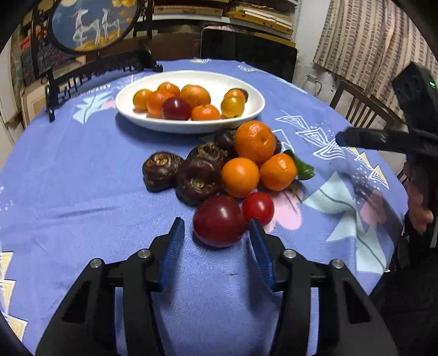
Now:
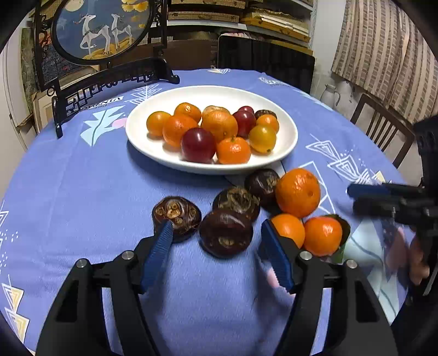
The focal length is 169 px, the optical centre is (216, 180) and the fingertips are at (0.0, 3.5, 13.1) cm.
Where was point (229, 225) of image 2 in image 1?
[199, 165]
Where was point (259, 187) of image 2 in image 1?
[225, 142]
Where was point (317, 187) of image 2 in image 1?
[271, 137]
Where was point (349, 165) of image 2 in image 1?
[318, 135]
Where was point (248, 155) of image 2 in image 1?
[218, 117]
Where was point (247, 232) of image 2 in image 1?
[215, 173]
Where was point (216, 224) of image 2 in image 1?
[189, 166]
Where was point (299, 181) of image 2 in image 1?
[253, 129]
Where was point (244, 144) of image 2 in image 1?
[214, 108]
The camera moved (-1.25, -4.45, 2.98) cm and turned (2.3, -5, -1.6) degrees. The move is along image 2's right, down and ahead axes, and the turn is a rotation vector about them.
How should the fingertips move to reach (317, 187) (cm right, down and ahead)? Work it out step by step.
Same point in image 1: (271, 137)
Lens distortion: too large to triangulate
Depth ≈ 12.9 cm
Right of the camera ≈ 8.8 cm
Down from the camera ≈ 0.7 cm
Offset = (right, down, depth) - fingertips = (8.8, 0.7, 12.9) - (0.0, 3.5, 13.1) = (8.8, -2.8, -0.2) cm
Between the fingers? no
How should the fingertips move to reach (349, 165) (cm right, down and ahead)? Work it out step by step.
Same point in image 1: (318, 135)
Lens distortion: too large to triangulate
Depth ≈ 23.5 cm
Right of the camera ≈ 24.0 cm
Down from the camera ≈ -2.7 cm
Offset = (right, down, depth) - fingertips = (24.0, -2.7, 23.5) - (0.0, 3.5, 13.1) = (24.0, -6.2, 10.4) cm
Between the fingers? no
